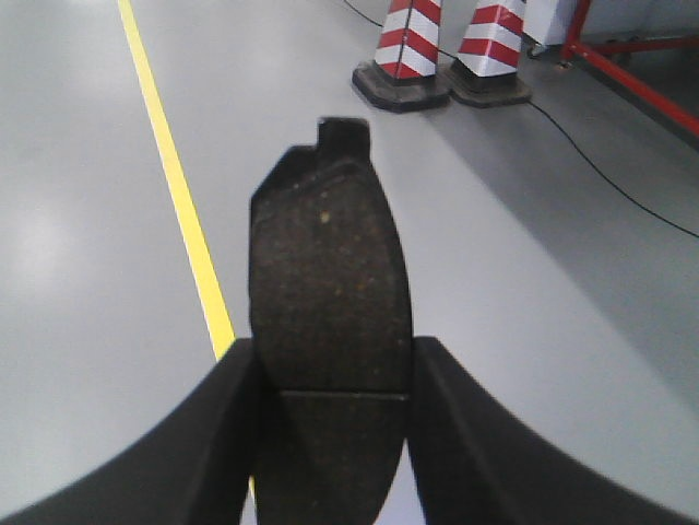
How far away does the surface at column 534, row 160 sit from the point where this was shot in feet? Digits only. 6.8
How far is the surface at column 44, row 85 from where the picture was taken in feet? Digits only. 6.9
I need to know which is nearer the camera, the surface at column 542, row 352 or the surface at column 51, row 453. surface at column 51, row 453
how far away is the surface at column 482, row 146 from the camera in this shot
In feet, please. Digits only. 6.9
